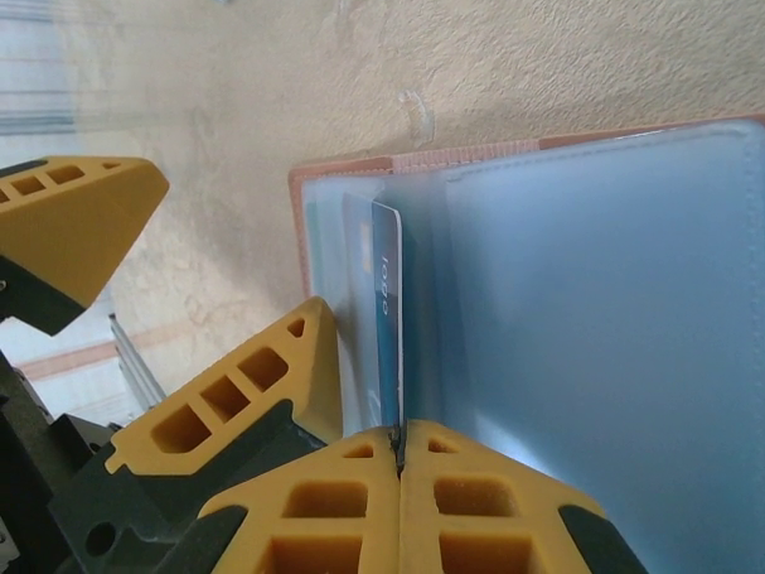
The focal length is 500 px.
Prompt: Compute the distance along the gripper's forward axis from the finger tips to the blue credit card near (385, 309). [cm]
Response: 3.0 cm

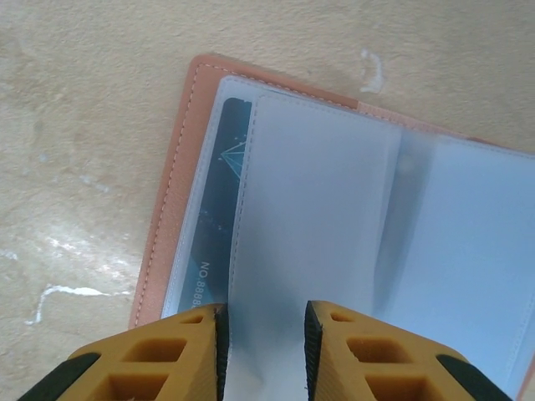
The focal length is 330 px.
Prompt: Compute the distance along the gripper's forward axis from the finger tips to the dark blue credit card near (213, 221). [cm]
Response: 3.0 cm

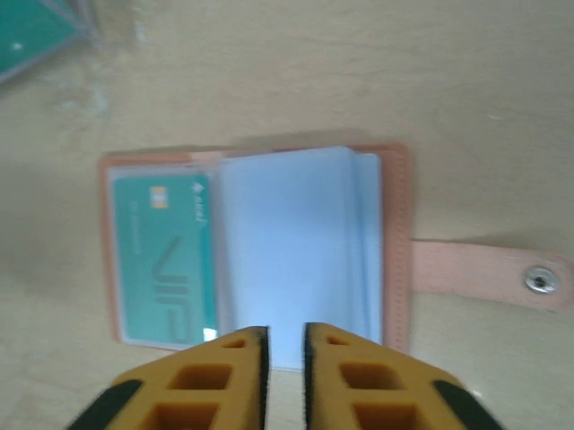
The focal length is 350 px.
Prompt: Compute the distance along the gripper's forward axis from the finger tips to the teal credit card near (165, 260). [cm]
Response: 7.8 cm

